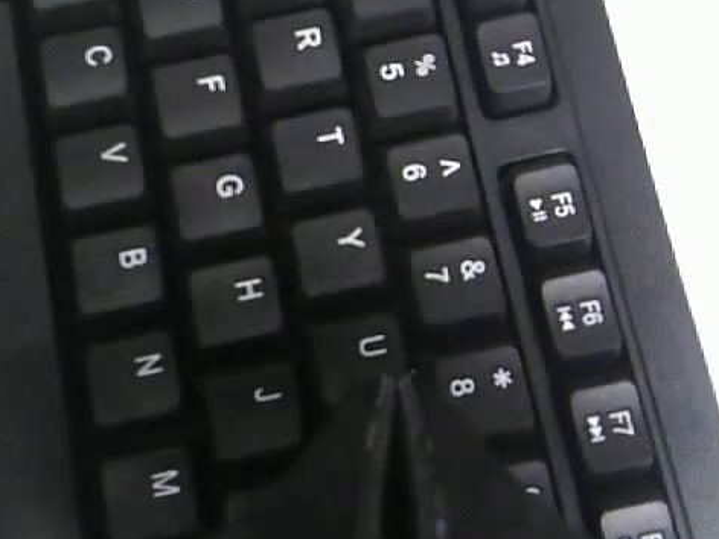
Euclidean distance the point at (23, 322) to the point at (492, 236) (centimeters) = 8.2
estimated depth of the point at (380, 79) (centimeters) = 13.4
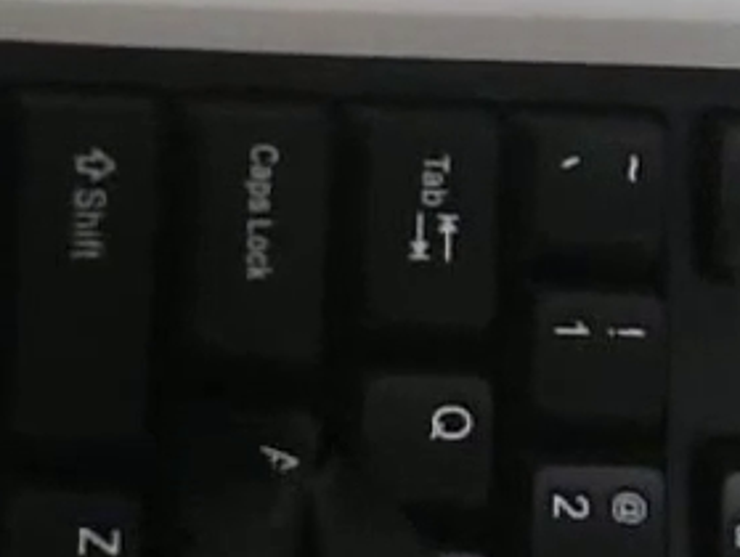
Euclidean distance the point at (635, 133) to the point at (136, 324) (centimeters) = 6.0
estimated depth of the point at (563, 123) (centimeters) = 14.9
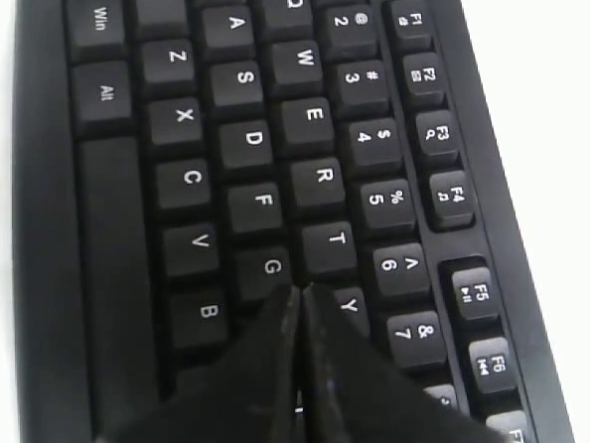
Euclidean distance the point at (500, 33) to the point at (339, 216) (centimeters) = 9.7
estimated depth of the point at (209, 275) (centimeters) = 13.4
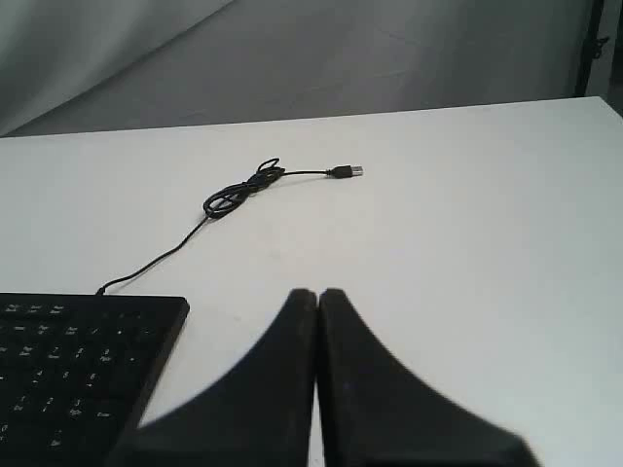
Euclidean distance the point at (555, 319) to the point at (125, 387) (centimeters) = 29.1
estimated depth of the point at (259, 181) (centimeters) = 52.8
